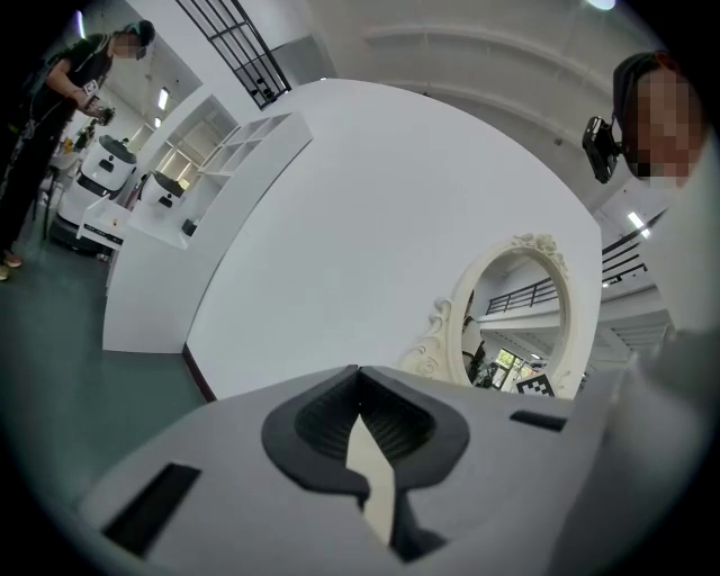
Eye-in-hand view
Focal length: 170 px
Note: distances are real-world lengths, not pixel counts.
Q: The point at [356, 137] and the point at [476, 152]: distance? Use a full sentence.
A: The 3D distance between the point at [356, 137] and the point at [476, 152] comes to 73.1cm.
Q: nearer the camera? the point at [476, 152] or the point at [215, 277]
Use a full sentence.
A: Of the point at [476, 152] and the point at [215, 277], the shallower in depth is the point at [476, 152].
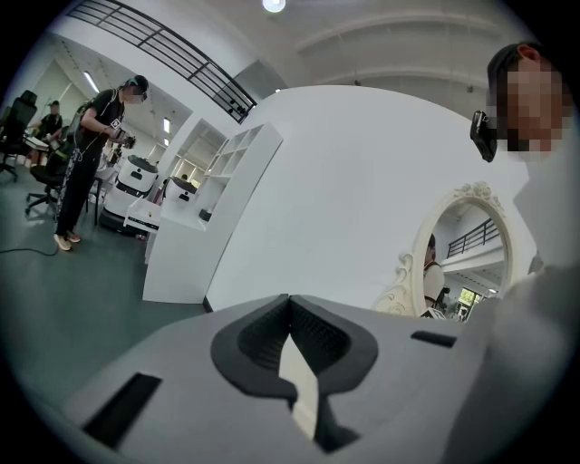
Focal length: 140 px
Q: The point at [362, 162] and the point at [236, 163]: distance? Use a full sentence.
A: The 3D distance between the point at [362, 162] and the point at [236, 163] comes to 110.6cm.
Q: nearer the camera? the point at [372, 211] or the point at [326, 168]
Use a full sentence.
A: Of the point at [372, 211] and the point at [326, 168], the shallower in depth is the point at [372, 211].
